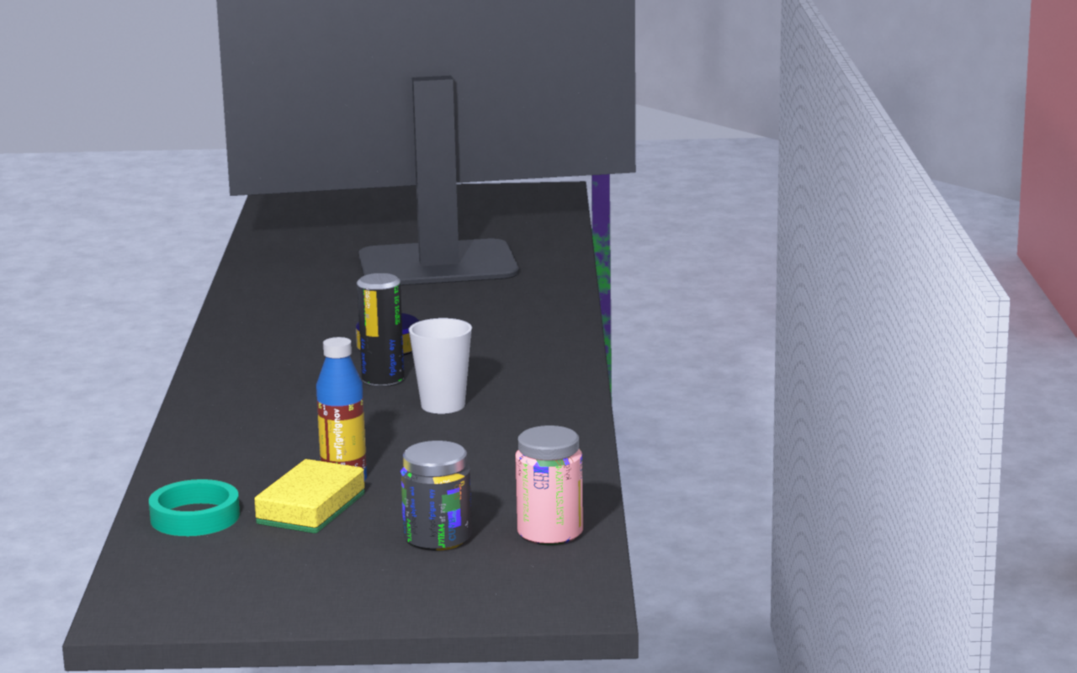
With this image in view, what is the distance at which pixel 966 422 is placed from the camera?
82.96 inches

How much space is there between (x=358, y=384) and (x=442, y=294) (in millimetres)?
669

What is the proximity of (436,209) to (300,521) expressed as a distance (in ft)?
2.952

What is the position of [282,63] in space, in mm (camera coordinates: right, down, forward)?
(-356, -379, 3079)

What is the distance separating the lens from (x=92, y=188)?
6710mm

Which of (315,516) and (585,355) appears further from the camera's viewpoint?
(585,355)

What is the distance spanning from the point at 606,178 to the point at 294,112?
5.219ft

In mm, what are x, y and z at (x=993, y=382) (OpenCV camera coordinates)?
(415, 42, 2024)

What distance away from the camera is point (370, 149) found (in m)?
3.138

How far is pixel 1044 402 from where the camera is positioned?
16.059 feet

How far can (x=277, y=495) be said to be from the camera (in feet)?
7.741

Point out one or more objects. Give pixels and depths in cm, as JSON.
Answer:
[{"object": "bottle", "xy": [341, 407], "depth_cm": 242.6}, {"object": "monitor", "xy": [426, 107], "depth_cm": 310.2}]

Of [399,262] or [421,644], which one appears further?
[399,262]

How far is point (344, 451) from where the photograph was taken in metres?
2.443

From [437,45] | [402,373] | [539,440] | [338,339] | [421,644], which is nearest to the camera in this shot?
[421,644]

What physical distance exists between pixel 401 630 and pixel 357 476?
1.053 ft

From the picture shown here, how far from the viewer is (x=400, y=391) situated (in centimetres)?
273.3

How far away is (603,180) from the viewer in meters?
4.621
